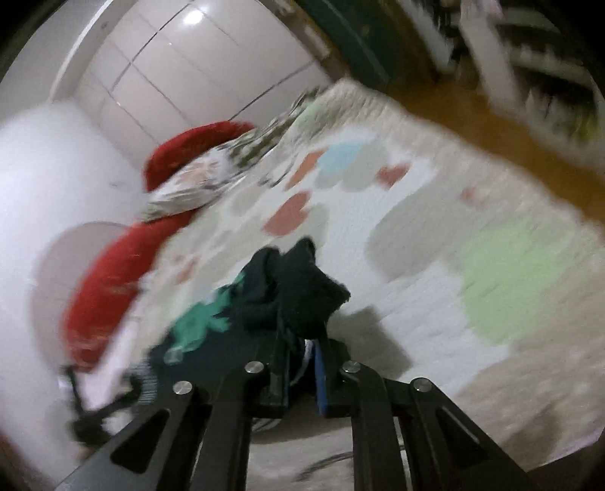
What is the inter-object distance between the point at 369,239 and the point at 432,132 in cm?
21.7

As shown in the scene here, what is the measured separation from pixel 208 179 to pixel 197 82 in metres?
1.624

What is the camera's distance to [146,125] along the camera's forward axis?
5.565 feet

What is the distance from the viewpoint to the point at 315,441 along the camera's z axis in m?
0.127

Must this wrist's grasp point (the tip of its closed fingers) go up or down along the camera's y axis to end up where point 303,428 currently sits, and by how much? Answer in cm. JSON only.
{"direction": "down", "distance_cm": 8.8}

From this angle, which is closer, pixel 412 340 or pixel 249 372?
pixel 249 372

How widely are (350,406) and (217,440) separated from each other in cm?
4.2

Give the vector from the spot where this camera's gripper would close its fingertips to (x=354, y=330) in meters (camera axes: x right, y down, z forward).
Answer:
(0.042, 0.017, 0.039)

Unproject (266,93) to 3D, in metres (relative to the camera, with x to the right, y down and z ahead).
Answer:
(-0.284, -1.485, 1.676)

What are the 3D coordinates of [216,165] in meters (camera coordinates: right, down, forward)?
(-0.319, -0.369, 0.816)

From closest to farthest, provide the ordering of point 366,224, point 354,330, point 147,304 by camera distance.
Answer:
point 354,330 → point 366,224 → point 147,304

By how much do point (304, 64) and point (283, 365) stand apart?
87.97 inches

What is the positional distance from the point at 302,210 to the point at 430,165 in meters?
0.185

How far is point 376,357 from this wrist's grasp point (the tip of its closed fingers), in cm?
6.3

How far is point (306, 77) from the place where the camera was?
1578 millimetres

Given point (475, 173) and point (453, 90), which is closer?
point (475, 173)

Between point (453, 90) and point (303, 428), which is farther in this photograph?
point (453, 90)

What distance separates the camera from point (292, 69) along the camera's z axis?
4.963 feet

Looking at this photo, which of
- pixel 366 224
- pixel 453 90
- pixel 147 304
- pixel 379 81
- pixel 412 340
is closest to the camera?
pixel 412 340

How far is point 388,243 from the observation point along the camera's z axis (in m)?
0.198

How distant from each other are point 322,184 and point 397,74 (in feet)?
9.664

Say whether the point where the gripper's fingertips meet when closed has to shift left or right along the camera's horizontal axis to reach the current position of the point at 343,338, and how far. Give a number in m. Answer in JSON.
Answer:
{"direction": "right", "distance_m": 0.034}

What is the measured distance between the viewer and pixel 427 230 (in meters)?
0.178

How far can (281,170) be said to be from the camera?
0.490 m

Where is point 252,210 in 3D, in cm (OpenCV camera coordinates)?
(-9.2, -9.9, 45.7)

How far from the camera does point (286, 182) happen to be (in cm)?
42.7

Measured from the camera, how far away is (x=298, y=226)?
30.8 cm
